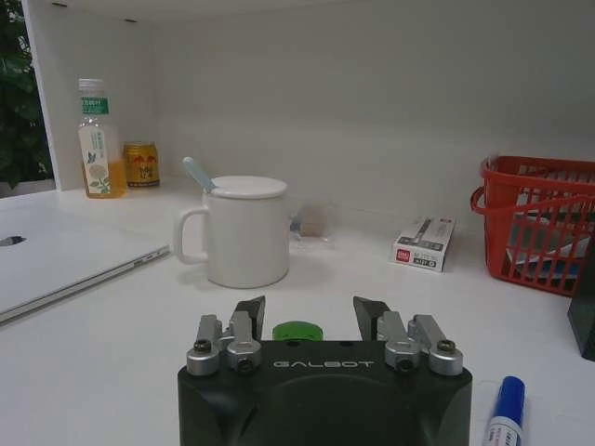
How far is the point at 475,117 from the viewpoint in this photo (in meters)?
0.50

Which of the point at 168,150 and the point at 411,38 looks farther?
the point at 168,150

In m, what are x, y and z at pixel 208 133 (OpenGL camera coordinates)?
(-0.180, 0.197, -0.774)

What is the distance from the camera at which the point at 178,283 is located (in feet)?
1.19

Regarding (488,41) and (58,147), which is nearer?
(488,41)

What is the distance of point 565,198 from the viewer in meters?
0.32

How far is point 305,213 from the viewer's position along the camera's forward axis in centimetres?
55.7

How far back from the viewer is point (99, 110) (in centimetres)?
61.9

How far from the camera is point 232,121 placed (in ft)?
2.40

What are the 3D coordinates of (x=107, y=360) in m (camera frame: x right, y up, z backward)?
(-0.131, -0.095, -0.255)

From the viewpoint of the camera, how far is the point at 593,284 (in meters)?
0.28

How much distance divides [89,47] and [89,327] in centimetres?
62.5

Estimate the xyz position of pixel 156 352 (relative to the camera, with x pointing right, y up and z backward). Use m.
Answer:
(-0.099, -0.093, -0.264)

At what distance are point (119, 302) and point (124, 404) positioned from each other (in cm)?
12.7

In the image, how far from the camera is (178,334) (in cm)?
28.4

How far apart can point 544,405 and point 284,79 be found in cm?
58.5

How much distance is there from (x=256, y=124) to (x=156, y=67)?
11.89 inches

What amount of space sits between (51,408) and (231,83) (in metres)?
0.63

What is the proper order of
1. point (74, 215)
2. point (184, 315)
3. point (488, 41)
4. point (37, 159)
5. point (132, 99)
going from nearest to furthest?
point (184, 315) → point (488, 41) → point (74, 215) → point (132, 99) → point (37, 159)

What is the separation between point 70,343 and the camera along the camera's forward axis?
270mm

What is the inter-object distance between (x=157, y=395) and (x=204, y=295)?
12.3 cm

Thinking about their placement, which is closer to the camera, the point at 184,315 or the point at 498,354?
the point at 498,354

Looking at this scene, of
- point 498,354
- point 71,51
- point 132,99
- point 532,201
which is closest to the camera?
point 498,354
